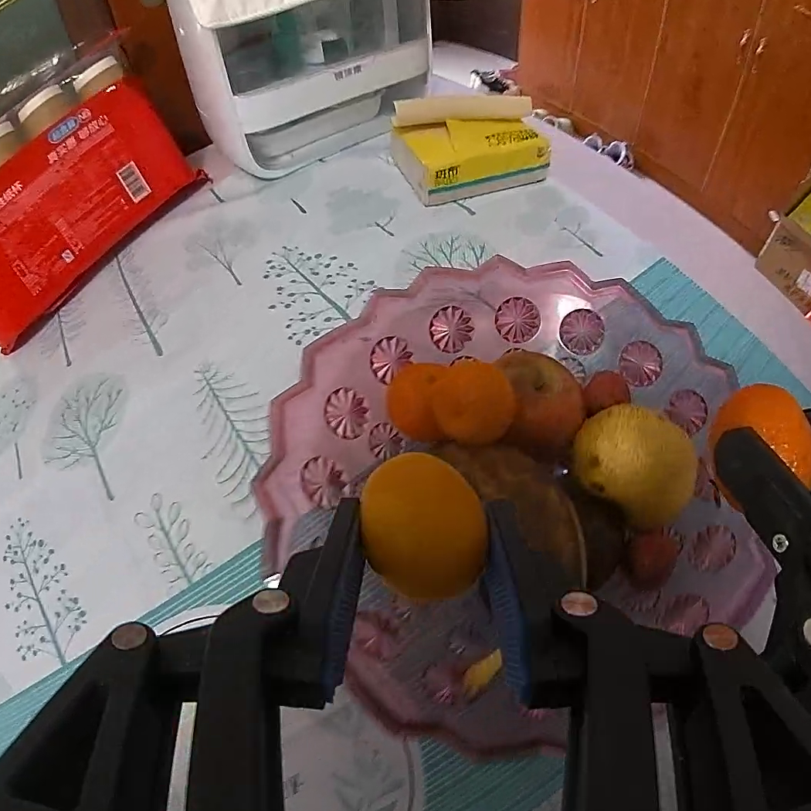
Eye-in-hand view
In the real world, how wide is the smooth orange? [cm] -> About 2.8 cm.
Could you check which is nearer to the camera, the reddish apple or the pink plate? -> The reddish apple is in front.
Along the viewing direction, how far away is the yellow fruit at (636, 466)? [cm] -> Somewhere near 20.9 cm.
Taking depth into account, what's the distance between the brown fruit at (535, 497) and the smooth orange at (425, 527)? [cm] -> About 11.1 cm, straight-line.
